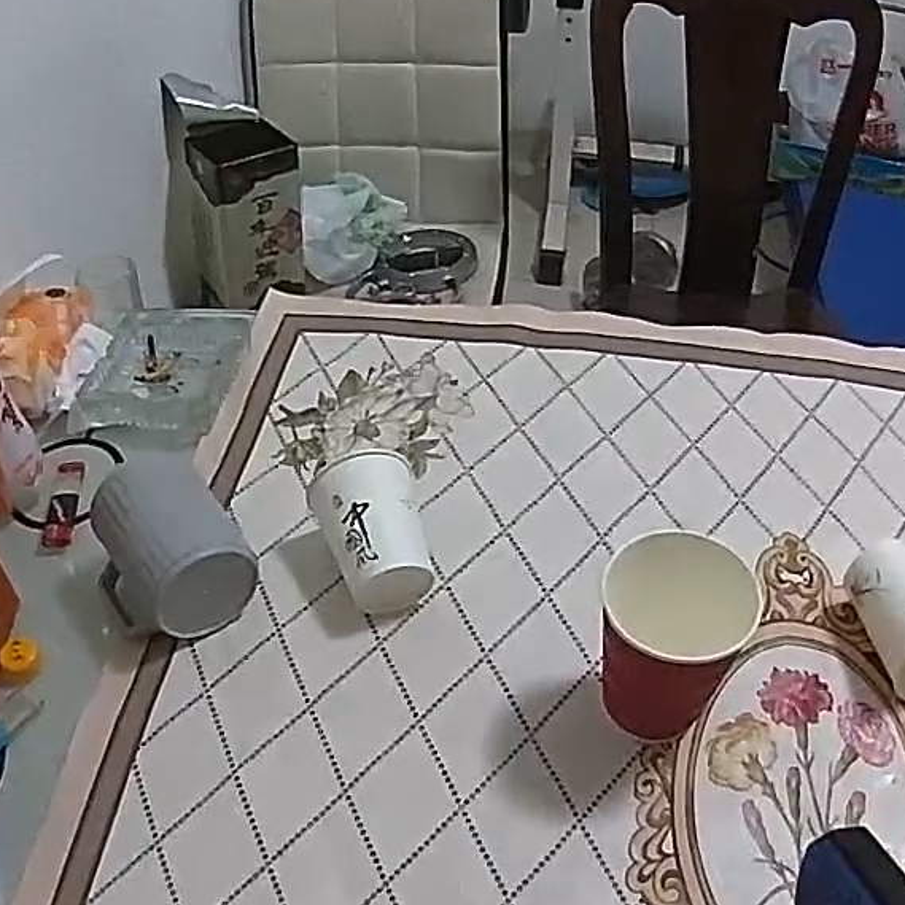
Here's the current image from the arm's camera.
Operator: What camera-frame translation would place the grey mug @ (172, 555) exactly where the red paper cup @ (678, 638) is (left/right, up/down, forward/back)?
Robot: right by 277 millimeters, down by 42 millimeters and back by 89 millimeters
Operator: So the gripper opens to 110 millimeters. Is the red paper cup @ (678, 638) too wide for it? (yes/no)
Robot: no
